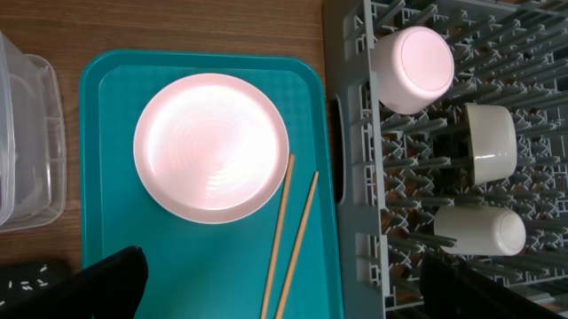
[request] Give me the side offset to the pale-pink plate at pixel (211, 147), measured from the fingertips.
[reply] The lateral shift required before the jaws line up with the pale-pink plate at pixel (211, 147) is 0.094 m to the left.
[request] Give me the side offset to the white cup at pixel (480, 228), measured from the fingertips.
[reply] The lateral shift required before the jaws line up with the white cup at pixel (480, 228) is 0.248 m to the right.
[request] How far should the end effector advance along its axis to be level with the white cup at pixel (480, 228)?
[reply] To be level with the white cup at pixel (480, 228), the gripper must still advance 0.217 m.
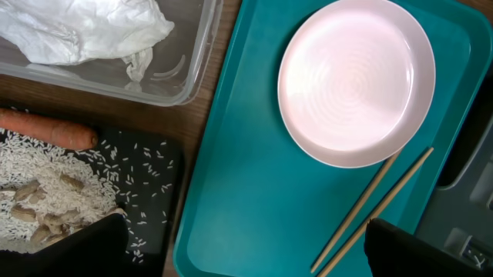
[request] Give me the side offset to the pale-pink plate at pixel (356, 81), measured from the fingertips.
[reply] The lateral shift required before the jaws line up with the pale-pink plate at pixel (356, 81) is 0.128 m to the right.
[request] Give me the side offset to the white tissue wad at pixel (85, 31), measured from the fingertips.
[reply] The lateral shift required before the jaws line up with the white tissue wad at pixel (85, 31) is 0.143 m to the left.
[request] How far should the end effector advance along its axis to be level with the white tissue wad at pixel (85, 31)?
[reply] To be level with the white tissue wad at pixel (85, 31), the gripper must still advance 0.167 m.
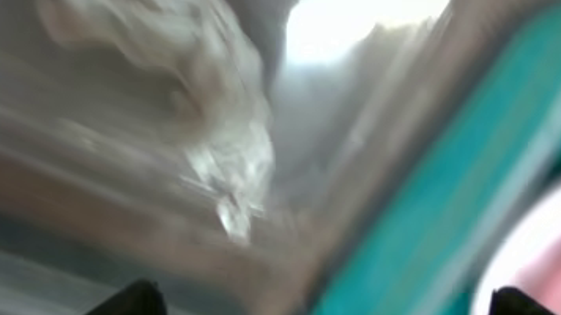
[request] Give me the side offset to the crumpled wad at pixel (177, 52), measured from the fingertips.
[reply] The lateral shift required before the jaws line up with the crumpled wad at pixel (177, 52) is 0.060 m to the left.
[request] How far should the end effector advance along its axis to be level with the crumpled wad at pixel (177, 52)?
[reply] To be level with the crumpled wad at pixel (177, 52), the gripper must still advance 0.127 m.
